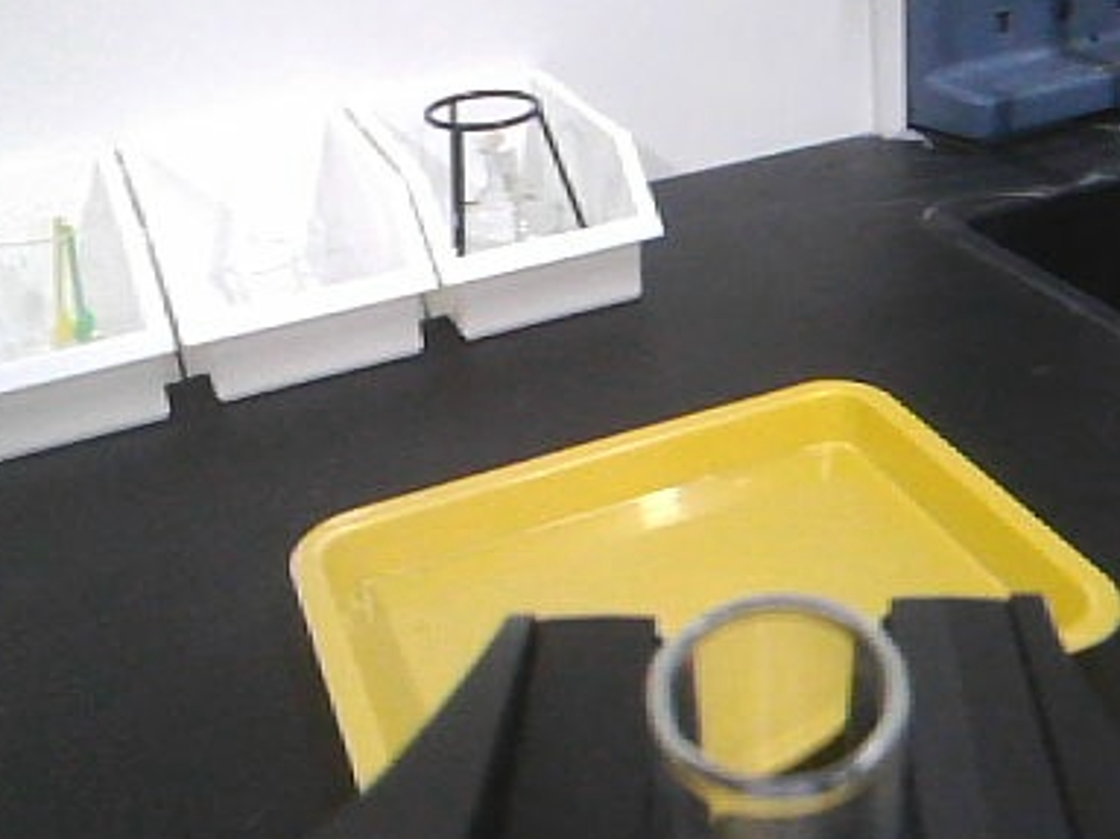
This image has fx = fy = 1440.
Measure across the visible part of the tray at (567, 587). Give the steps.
Actual size ~ 33.6 cm
Edge pixels: (313, 636), (1017, 502)
Size in the image = sqrt((1017 - 313)**2 + (636 - 502)**2) = 717 px
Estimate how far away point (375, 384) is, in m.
0.919
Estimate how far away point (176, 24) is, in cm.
100.1
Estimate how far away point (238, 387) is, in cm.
90.3
